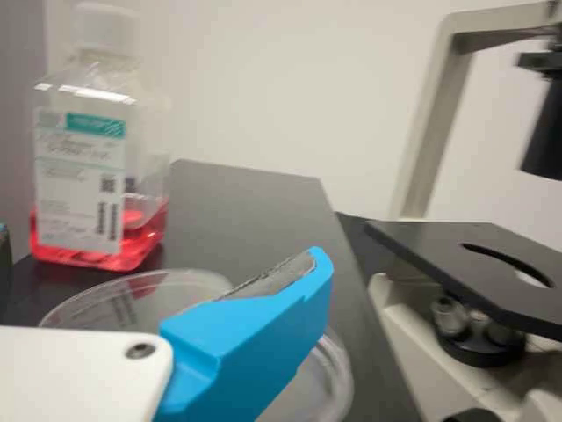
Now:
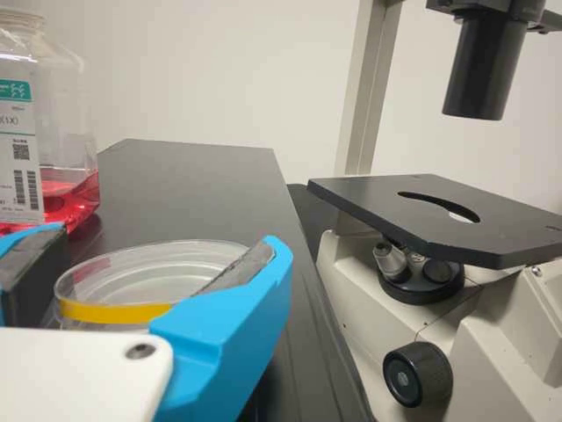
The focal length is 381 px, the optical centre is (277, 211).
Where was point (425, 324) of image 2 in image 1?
[485, 390]
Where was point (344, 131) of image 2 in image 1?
[403, 173]
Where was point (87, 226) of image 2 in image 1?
[151, 255]
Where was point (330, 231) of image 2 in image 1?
[383, 274]
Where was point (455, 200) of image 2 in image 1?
[525, 260]
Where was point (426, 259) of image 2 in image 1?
[489, 320]
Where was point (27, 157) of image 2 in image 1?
[113, 191]
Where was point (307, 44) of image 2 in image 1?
[358, 74]
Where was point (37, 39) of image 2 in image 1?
[133, 78]
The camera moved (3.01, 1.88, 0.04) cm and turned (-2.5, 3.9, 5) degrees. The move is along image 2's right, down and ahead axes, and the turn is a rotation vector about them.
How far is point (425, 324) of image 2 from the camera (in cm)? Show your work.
Match in image 1: (485, 390)
Lens distortion: small
Corrected for the turn = (485, 390) rotated by (2.5, -3.9, -5) degrees = (462, 348)
Disparity in x = 462 − 425 = 37 px
Pixels from centre = 462 − 277 = 185 px
Depth = (focal length × move right − pixels from centre × move ahead) ÷ disparity = (381 × 3.01 − 185 × 0.04) ÷ 37 = (1146.81 − 7.4) ÷ 37 = 1139.41 ÷ 37 = 30.8 cm
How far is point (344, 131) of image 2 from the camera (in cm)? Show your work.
Match in image 1: (403, 173)
Lens distortion: small
Corrected for the turn = (403, 173) rotated by (2.5, -3.9, -5) degrees = (371, 147)
Disparity in x = 371 − 344 = 27 px
Pixels from centre = 371 − 277 = 94 px
Depth = (focal length × move right − pixels from centre × move ahead) ÷ disparity = (381 × 3.01 − 94 × 0.04) ÷ 27 = (1146.81 − 3.76) ÷ 27 = 1143.05 ÷ 27 = 42.3 cm
